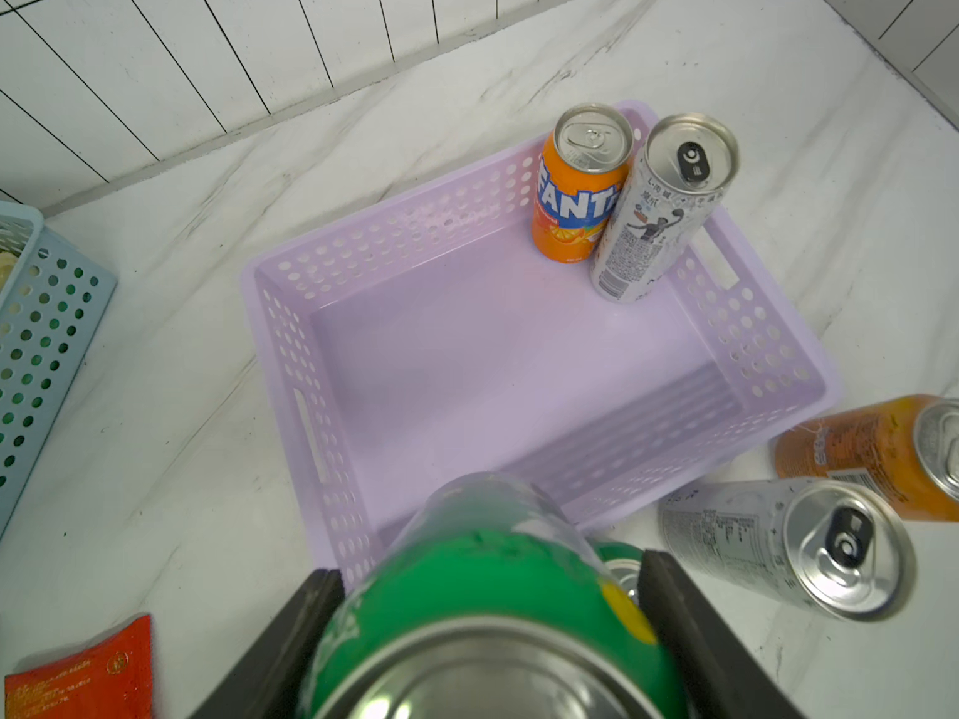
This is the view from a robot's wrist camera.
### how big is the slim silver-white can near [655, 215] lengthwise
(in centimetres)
13.8 cm

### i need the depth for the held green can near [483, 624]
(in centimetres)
5.9 cm

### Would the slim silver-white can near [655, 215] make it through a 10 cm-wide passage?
yep

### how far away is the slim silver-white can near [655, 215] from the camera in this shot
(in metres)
0.254 m

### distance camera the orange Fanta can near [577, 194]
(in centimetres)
28.8 cm

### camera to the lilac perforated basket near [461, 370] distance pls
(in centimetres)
35.3 cm

